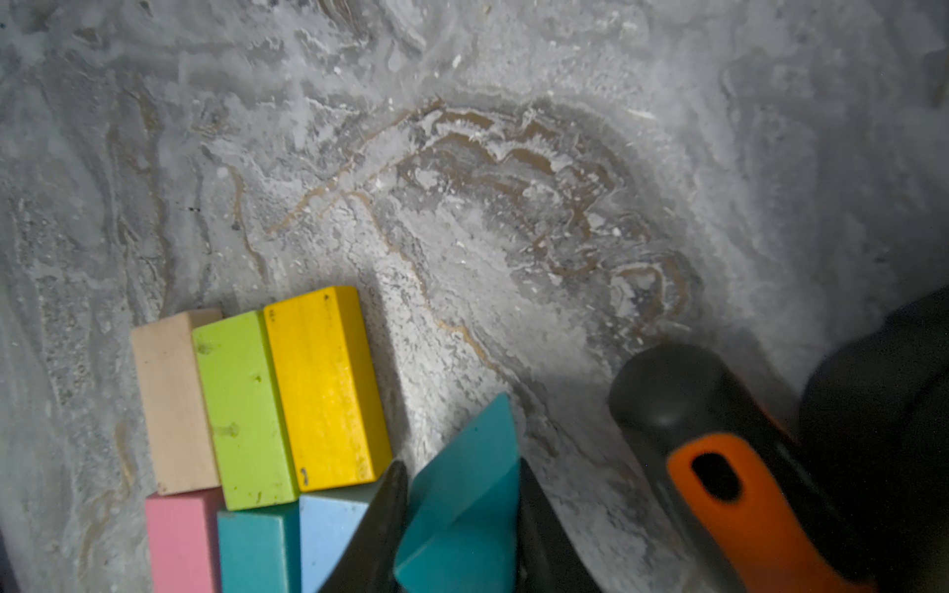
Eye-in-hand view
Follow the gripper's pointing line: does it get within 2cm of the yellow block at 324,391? No.
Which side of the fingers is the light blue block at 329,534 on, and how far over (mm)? It's 42mm left.
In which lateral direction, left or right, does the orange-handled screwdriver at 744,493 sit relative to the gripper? Pretty sure it's right.
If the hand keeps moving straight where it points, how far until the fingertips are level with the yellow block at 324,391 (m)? Approx. 0.018m.
